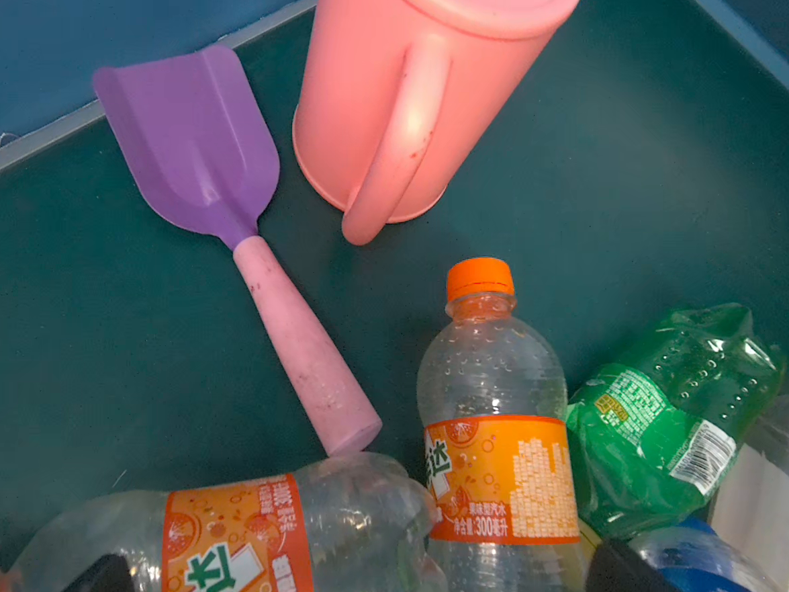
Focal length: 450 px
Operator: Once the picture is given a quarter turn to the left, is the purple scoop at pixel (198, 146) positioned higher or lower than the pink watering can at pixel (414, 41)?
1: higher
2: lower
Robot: 2
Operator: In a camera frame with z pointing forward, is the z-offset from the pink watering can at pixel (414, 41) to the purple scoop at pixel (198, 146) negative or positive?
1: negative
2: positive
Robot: 2
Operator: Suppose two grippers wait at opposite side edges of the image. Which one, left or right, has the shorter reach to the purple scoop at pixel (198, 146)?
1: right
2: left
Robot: 2
